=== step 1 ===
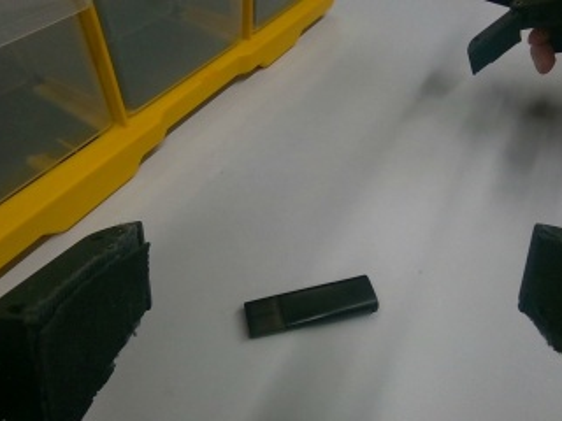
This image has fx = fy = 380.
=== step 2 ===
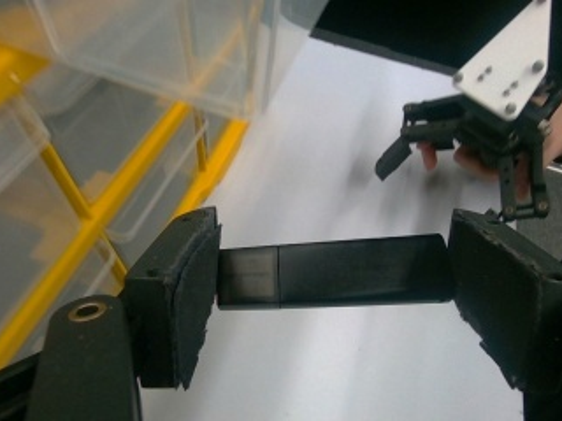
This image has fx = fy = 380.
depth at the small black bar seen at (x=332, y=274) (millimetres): 85
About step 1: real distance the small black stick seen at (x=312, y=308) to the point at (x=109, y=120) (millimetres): 143
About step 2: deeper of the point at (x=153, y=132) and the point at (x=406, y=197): point at (x=406, y=197)
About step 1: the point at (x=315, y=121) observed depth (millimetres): 272
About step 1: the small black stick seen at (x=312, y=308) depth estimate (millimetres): 173
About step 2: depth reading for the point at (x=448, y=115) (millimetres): 323
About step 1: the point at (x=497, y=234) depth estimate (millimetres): 218
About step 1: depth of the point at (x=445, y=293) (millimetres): 192
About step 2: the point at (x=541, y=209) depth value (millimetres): 273
